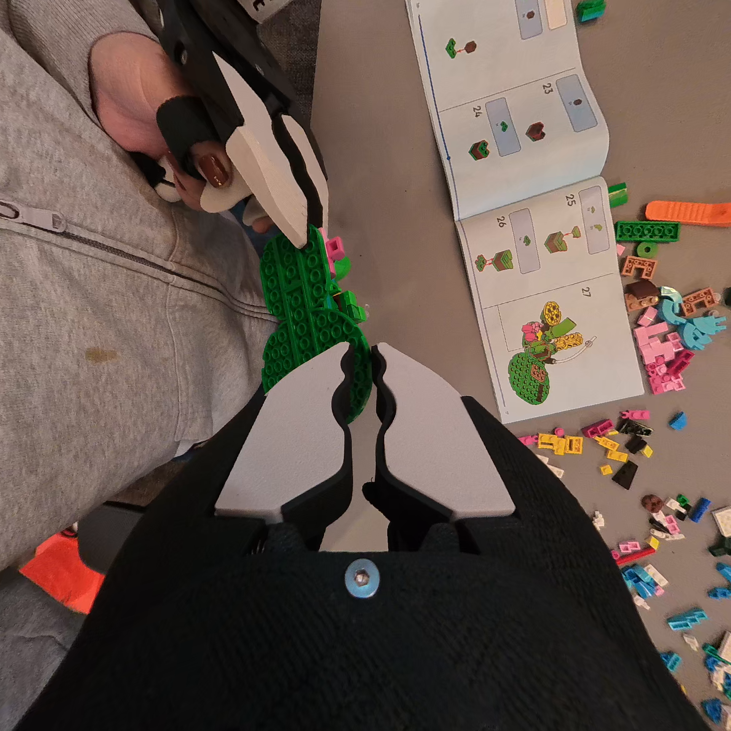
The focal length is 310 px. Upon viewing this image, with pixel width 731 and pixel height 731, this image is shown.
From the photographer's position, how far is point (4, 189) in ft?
0.51

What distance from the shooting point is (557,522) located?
6.2 centimetres

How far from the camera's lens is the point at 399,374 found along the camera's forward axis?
105 millimetres

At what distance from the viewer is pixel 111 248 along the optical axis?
19.3 cm

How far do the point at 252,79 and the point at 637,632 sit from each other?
0.840ft

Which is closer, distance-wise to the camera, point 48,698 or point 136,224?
point 48,698

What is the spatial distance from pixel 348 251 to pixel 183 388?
19.2cm

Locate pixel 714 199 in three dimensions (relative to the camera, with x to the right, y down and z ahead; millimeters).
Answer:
(291, -138, 256)

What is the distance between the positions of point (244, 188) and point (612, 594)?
205 millimetres

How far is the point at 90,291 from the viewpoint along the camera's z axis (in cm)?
18.9

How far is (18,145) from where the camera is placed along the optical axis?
0.16 meters

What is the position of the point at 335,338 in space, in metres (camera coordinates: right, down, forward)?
(-0.015, -0.014, 0.154)

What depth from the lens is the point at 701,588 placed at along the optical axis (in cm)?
29.0

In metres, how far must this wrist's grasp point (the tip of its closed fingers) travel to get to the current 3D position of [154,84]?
0.17

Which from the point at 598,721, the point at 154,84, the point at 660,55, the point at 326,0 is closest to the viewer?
the point at 598,721

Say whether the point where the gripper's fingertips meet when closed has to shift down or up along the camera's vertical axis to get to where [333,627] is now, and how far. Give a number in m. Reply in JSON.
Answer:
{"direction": "down", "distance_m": 0.046}

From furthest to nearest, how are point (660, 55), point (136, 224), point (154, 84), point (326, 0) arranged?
point (326, 0) > point (660, 55) > point (136, 224) > point (154, 84)

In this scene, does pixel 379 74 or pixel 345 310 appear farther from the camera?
pixel 379 74

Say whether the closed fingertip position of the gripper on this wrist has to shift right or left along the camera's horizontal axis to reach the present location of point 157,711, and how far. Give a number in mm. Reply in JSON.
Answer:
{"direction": "left", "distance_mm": 25}

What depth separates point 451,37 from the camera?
0.27 meters

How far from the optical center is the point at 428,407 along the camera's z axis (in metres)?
0.09

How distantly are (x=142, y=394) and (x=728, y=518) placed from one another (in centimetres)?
50.6

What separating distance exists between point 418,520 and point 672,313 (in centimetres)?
32.7

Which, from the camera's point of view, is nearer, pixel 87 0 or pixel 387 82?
pixel 87 0

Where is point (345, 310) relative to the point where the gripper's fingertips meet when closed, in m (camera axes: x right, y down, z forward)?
(-0.011, -0.022, 0.028)

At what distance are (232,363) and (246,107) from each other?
229mm

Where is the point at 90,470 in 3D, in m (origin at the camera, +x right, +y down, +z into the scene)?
(-0.182, 0.069, 0.203)
